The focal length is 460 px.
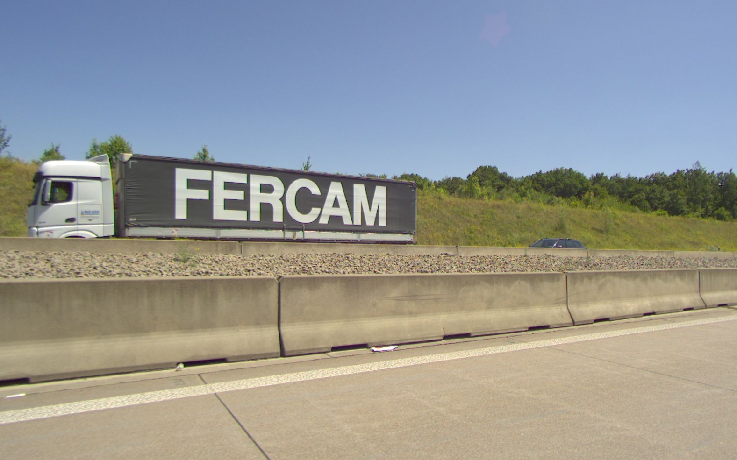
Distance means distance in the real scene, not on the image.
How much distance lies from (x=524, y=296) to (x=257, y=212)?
44.1 ft

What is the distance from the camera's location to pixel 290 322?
621cm

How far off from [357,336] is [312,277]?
1.06m

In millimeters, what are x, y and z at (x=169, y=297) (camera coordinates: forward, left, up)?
(5480, 2396, -784)

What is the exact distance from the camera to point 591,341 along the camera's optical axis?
736 centimetres

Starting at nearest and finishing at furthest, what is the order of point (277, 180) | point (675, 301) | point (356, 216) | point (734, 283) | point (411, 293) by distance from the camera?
point (411, 293)
point (675, 301)
point (734, 283)
point (277, 180)
point (356, 216)

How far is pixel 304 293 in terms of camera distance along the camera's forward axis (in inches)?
250

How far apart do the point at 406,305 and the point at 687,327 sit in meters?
5.74

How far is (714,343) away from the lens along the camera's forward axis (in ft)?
24.4

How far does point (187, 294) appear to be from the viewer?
558cm

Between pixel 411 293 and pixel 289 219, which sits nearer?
pixel 411 293

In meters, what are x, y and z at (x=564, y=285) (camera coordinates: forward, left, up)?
(9.30, -3.94, -1.08)

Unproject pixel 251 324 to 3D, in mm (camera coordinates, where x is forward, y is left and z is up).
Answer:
(5949, 1529, -1182)

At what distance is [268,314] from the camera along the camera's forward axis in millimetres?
6081

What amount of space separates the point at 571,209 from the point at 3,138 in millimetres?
58284

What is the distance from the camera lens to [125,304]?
5.25 metres

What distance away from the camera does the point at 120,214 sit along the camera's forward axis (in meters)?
16.8

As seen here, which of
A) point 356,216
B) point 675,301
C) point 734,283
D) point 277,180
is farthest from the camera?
point 356,216

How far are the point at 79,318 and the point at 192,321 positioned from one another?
3.90 ft

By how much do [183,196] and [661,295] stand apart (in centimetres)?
1613

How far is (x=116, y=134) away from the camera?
3347 cm

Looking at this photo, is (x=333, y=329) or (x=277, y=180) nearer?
(x=333, y=329)

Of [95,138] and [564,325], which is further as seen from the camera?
[95,138]
